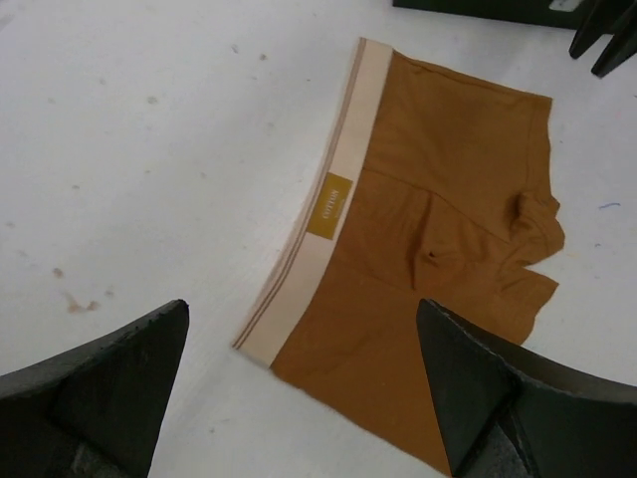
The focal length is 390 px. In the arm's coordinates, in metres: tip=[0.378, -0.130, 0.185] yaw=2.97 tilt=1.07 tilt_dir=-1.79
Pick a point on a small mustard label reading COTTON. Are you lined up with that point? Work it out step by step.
Small mustard label reading COTTON: pixel (334, 191)
Going straight down, the gripper lands at: (293, 320)
Error right in the image: about 0.034 m
Error up in the image: about 0.110 m
Image right, in the arm's axes = (cos(yaw), sin(yaw)) = (cos(2.97), sin(2.97)) = (-0.985, 0.171)
Image up, in the arm's axes = (-sin(yaw), cos(yaw)) = (-0.171, -0.985)
Move = error right * image right + error up * image up = 0.034 * (-0.985, 0.171) + 0.110 * (-0.171, -0.985) = (-0.052, -0.103) m
Goal = tip + move = (0.378, -0.130) + (-0.052, -0.103) = (0.326, -0.233) m
Distance to move = sqrt((-0.052)^2 + (-0.103)^2) = 0.115 m
Lined up (within 0.02 m)? 0.115 >= 0.02, so no
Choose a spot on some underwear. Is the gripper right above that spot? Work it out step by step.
Underwear: pixel (430, 204)
Going straight down, the gripper lands at: (293, 320)
Error right in the image: about 0.120 m
Error up in the image: about 0.101 m
Image right, in the arm's axes = (cos(yaw), sin(yaw)) = (cos(2.97), sin(2.97)) = (-0.985, 0.171)
Image up, in the arm's axes = (-sin(yaw), cos(yaw)) = (-0.171, -0.985)
Move = error right * image right + error up * image up = 0.120 * (-0.985, 0.171) + 0.101 * (-0.171, -0.985) = (-0.135, -0.079) m
Goal = tip + move = (0.378, -0.130) + (-0.135, -0.079) = (0.243, -0.209) m
Distance to move = sqrt((-0.135)^2 + (-0.079)^2) = 0.156 m
Lined up (within 0.02 m)? 0.156 >= 0.02, so no
